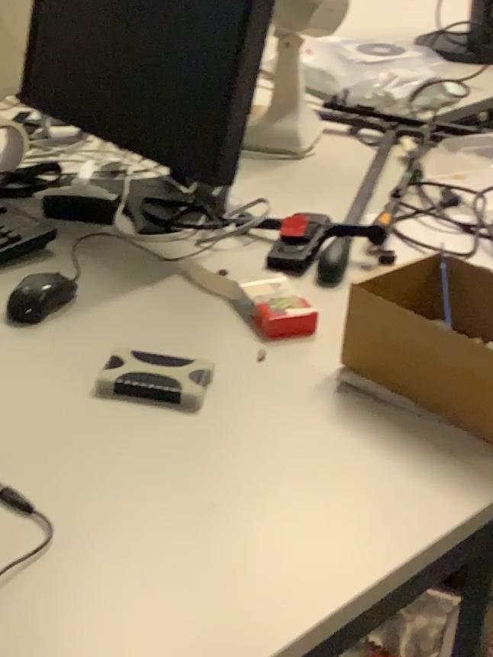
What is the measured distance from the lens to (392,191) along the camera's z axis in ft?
6.43

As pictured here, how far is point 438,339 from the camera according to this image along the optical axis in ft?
4.33

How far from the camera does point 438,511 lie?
1206 millimetres

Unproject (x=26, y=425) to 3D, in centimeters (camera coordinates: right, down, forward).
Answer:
(-23, 10, 128)

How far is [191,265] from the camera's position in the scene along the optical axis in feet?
5.40

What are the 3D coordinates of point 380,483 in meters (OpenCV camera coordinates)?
(0.13, 0.15, 1.24)

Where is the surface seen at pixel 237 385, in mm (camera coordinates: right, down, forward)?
(-10, 65, 1379)

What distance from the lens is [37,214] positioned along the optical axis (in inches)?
68.4

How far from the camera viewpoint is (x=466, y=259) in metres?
1.72

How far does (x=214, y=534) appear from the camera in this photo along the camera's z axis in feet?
3.74

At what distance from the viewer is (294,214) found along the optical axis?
1.77 meters

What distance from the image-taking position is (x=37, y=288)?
1.54m
